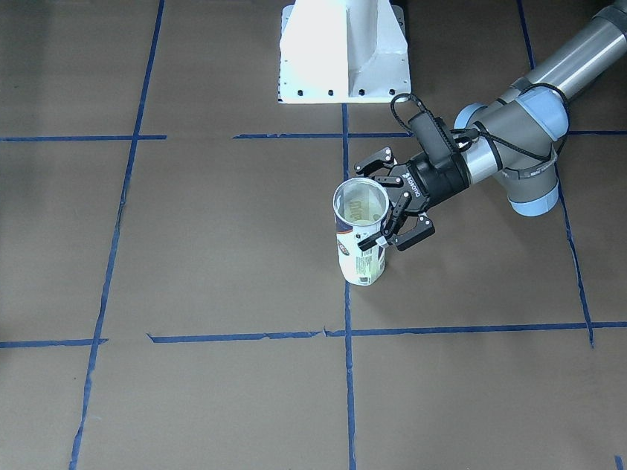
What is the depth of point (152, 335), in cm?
81.7
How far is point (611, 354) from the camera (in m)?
0.843
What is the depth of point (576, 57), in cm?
80.3
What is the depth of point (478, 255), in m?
0.906
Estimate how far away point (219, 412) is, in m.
0.778
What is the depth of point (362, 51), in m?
1.016
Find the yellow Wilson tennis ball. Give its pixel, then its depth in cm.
(356, 207), 76.5 cm
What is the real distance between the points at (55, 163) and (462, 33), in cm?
85.6
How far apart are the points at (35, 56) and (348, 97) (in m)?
0.641
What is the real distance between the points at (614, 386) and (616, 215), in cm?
32.5
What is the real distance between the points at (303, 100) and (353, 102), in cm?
9.9
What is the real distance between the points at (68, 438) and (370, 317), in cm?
48.1
